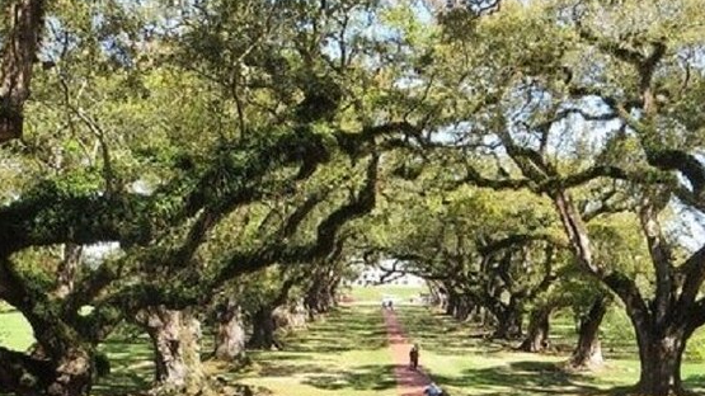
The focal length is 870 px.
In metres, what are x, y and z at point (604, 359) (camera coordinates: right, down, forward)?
(12.75, 8.21, 42.75)

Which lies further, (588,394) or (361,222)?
(361,222)

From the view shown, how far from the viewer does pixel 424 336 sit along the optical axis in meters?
60.4

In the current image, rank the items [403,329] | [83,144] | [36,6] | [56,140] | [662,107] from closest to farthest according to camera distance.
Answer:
[36,6] < [83,144] < [56,140] < [662,107] < [403,329]

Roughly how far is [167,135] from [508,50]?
934 cm

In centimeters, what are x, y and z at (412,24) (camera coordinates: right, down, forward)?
(140, -400, 2027)

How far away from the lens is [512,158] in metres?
26.6

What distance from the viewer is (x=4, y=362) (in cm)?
1873

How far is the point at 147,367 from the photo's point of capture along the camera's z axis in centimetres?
4205

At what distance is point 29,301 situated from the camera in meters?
18.5

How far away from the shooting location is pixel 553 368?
38.6 m

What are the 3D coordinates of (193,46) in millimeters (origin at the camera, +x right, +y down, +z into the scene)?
(-2952, -2822, 16648)

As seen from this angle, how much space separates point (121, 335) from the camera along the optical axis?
62.6 m

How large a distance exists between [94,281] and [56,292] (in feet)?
5.37

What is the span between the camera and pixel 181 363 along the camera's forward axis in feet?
93.8

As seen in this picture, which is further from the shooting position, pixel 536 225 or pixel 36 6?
pixel 536 225

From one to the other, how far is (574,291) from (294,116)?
21925 mm

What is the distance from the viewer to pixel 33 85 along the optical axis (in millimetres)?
17397

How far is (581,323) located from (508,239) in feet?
17.5

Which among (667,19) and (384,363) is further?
(384,363)

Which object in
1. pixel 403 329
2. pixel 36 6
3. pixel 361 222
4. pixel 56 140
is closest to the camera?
pixel 36 6

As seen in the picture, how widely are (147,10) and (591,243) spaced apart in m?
18.8

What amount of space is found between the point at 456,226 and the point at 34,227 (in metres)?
37.8
